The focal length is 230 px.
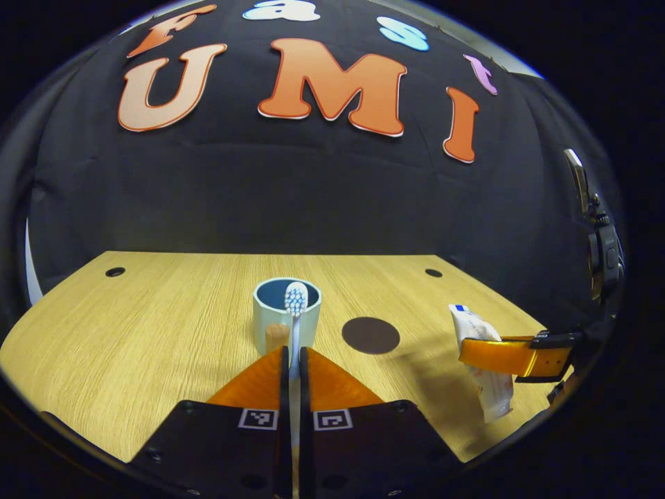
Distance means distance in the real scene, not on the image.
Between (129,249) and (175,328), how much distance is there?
1.291 feet

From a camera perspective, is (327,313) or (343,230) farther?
(343,230)

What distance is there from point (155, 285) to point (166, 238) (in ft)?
0.573

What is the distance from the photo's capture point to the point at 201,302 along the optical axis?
36.0cm

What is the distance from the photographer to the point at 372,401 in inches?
3.05

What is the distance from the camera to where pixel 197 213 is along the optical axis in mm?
466

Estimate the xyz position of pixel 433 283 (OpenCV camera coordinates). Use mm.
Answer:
(289, 105, 573)

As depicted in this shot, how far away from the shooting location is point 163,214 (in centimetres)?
43.6

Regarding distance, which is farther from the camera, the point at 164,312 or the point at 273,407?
the point at 164,312

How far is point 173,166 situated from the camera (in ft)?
1.286

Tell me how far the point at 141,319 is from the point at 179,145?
44.1 cm

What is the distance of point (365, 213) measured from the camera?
603 mm

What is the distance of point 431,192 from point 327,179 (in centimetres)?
33.6

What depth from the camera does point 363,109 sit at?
45.8 cm

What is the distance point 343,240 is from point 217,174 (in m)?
0.386

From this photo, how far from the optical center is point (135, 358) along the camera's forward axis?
0.598 feet

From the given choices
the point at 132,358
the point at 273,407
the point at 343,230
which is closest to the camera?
the point at 273,407

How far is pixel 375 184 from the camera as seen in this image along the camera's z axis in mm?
569

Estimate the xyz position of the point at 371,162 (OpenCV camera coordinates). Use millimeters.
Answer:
(111, -256, 537)

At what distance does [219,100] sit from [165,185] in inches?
10.71

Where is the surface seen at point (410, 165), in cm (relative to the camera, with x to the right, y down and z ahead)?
(23.4, -27.1, 57.3)

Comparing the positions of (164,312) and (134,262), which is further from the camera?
(134,262)

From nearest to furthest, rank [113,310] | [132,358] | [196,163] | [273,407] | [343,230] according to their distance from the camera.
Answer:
[273,407]
[132,358]
[113,310]
[196,163]
[343,230]
